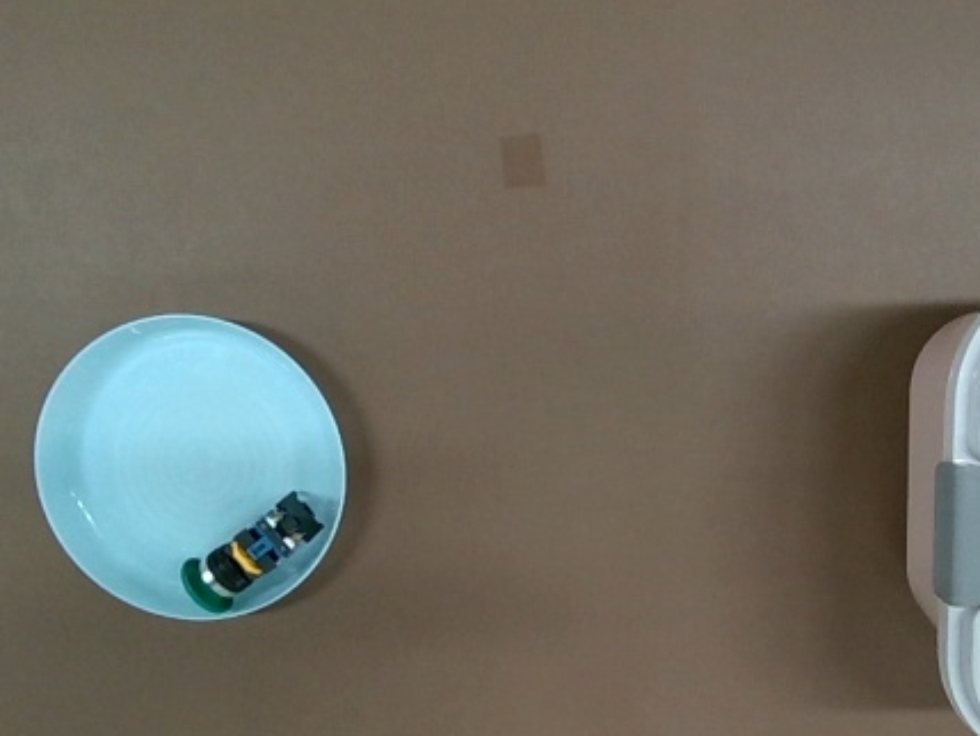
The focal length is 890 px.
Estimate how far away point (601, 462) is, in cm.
54.2
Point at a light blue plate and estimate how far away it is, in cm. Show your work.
Location: (183, 421)
Endpoints: (35, 467), (343, 467)
Size in pixels = 343 − 35 = 308 px
True size ≈ 18.2 cm
Distance = focal length × true size / size in pixels = 890 × 18.2 / 308 = 52.6 cm
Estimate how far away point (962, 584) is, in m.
0.39
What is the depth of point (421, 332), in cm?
53.0
